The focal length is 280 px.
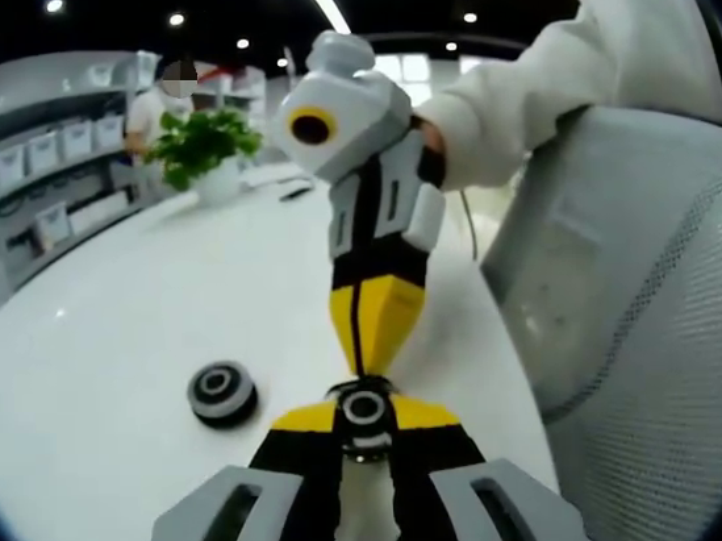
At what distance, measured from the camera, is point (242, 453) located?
115 mm

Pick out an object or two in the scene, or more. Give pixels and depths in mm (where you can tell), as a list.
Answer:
- grey mesh chair (642, 316)
- wheel (366, 410): 123 mm

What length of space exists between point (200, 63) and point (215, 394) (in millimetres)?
4414

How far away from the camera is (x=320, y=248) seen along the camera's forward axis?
350mm

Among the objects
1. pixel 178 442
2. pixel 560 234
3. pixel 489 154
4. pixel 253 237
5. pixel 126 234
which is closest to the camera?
pixel 178 442

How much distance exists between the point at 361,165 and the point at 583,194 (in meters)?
0.183

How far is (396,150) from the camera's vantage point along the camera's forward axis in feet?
0.505

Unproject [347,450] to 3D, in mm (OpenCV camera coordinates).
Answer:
(-6, 81, 107)

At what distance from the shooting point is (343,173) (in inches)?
7.13

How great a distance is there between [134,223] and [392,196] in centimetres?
101.5

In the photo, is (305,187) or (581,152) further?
(305,187)

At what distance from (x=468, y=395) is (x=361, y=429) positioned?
0.070 m

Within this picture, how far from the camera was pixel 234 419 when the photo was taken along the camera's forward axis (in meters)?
0.127

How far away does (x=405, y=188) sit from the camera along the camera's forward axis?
141 millimetres

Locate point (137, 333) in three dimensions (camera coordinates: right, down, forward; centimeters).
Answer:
(-22.0, 6.2, 20.5)

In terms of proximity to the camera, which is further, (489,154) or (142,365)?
(489,154)

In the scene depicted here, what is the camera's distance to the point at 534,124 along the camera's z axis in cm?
20.0

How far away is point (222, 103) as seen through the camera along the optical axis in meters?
2.746
